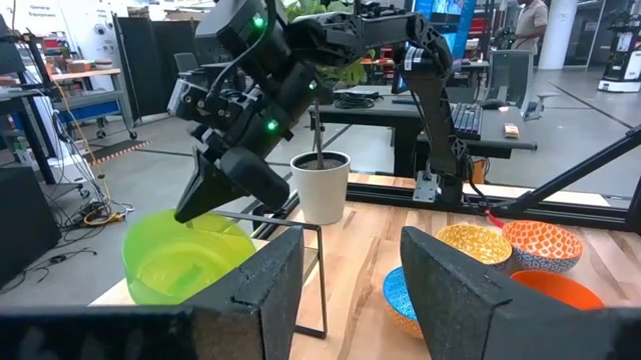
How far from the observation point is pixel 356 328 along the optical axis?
1.548ft

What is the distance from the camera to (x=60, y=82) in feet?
11.71

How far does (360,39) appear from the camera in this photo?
0.37 meters

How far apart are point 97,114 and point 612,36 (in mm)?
7154

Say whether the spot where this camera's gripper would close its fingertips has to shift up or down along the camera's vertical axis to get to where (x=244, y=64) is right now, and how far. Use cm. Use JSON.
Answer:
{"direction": "up", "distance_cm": 12.8}

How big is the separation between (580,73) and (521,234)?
6.44 meters

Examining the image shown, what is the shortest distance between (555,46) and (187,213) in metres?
6.55

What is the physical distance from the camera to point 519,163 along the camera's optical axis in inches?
119.71

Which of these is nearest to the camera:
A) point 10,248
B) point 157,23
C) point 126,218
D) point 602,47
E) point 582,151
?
point 10,248

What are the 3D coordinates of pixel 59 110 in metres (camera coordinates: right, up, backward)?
(-2.461, 0.680, -2.991)

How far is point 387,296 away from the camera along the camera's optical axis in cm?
44.9

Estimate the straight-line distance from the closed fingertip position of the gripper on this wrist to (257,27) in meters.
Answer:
0.25

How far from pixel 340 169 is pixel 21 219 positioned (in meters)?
2.22

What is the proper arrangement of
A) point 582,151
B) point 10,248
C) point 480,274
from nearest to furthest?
point 480,274 < point 10,248 < point 582,151

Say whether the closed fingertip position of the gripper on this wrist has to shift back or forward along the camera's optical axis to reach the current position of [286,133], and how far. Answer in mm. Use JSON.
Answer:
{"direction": "forward", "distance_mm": 234}

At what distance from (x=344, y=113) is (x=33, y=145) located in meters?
2.90

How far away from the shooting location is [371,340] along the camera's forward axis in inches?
17.80

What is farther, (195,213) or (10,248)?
(10,248)

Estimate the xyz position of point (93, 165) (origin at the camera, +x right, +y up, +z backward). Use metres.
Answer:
(-2.451, 0.190, -3.426)

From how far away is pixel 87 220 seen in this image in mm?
2415

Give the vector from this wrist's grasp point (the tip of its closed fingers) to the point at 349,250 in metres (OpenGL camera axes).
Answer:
(0.041, -0.117, -0.545)

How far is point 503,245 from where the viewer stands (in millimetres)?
553

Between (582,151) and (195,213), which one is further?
(582,151)

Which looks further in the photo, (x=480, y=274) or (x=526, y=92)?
(x=526, y=92)

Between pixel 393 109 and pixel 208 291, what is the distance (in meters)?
1.20

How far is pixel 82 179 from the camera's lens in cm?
292.6

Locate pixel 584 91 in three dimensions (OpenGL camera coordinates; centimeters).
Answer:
(408.3, 144.0, -502.1)
